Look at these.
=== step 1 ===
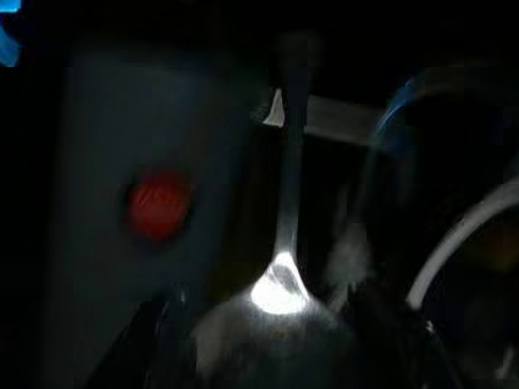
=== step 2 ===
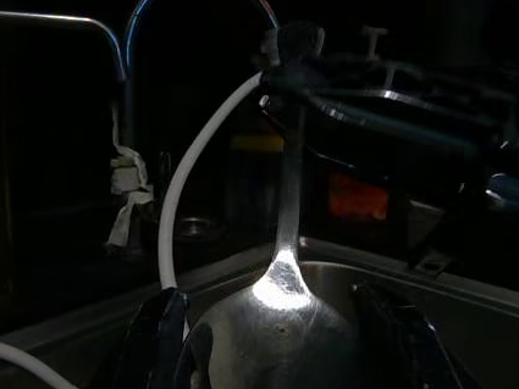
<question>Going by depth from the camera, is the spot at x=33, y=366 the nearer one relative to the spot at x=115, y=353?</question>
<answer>No</answer>
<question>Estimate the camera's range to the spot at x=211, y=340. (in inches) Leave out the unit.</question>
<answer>4.2</answer>
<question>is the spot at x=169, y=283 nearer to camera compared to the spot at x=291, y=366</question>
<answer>No</answer>
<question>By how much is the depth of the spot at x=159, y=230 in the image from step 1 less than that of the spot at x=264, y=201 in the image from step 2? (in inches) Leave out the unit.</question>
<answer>14.4</answer>
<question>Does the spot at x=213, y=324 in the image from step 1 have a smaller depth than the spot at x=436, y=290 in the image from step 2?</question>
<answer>Yes</answer>
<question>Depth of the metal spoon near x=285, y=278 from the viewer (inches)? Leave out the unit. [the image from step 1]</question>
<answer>4.3</answer>
